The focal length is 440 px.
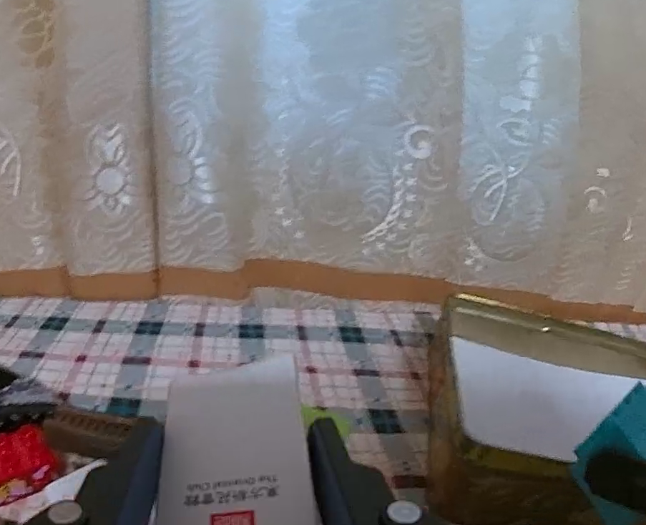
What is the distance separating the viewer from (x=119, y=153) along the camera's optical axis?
0.326m

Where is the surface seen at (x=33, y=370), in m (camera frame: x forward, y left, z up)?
(0.252, 0.202, -0.073)

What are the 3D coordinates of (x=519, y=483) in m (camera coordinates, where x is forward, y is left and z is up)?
(0.183, -0.104, -0.103)

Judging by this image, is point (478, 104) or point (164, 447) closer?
point (164, 447)

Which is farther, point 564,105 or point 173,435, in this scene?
point 564,105

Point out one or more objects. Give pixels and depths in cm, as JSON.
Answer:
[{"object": "grey box", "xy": [235, 496], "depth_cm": 9.3}]

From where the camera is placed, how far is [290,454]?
4.05 inches

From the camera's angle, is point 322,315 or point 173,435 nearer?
point 173,435

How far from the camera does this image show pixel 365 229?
41.2cm

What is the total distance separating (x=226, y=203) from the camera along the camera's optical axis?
14.30 inches

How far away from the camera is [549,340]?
1.185 feet

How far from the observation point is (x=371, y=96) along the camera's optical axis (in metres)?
0.364

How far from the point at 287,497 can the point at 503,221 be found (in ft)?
1.315

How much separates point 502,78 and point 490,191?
114mm

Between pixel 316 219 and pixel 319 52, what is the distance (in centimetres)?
15.5

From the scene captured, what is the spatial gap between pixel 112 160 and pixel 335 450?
31.6 centimetres

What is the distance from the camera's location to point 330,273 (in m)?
0.427

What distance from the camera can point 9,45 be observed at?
27.4 cm
